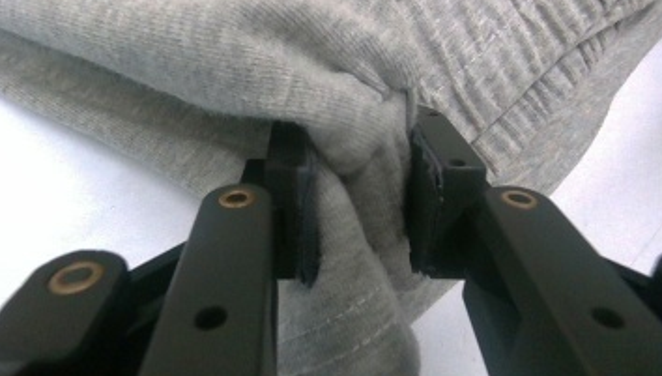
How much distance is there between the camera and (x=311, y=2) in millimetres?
79

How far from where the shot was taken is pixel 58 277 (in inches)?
2.20

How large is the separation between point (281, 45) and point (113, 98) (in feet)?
0.145

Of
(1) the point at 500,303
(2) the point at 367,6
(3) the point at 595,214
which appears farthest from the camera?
(3) the point at 595,214

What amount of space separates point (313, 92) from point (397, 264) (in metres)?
0.044

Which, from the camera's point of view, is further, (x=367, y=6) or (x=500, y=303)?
(x=367, y=6)

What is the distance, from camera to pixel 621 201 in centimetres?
13.3

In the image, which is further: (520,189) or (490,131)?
(490,131)

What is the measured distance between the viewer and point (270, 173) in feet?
0.241

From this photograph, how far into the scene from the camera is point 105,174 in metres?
0.102

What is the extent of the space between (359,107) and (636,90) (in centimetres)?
12.0

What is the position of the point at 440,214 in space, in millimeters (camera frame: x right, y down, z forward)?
(21, 5, 77)

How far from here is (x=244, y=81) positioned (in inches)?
2.99

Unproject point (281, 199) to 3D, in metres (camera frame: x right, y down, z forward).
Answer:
(-0.009, 0.002, 0.074)

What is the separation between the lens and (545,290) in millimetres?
54

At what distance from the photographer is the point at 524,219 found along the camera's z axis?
68mm

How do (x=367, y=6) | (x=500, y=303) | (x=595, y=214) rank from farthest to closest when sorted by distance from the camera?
1. (x=595, y=214)
2. (x=367, y=6)
3. (x=500, y=303)

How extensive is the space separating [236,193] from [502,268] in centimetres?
4.6

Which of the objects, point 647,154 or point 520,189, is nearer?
point 520,189

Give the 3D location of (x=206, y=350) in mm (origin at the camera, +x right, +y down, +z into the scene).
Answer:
(-14, 18, 46)

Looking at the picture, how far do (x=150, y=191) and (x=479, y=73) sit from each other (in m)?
0.089

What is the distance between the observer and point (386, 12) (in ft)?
0.290

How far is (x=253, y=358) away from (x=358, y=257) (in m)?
0.037
